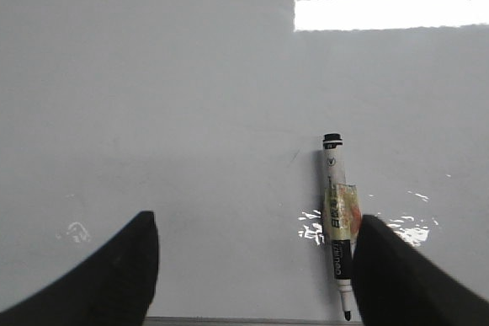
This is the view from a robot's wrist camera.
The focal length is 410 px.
Operator: Does the end effector need a leftward or rightward shift to align with the marker?
Robot: right
Operator: How far ahead of your fingertips is the marker, counting only the way the gripper faces?
Robot: 169 millimeters
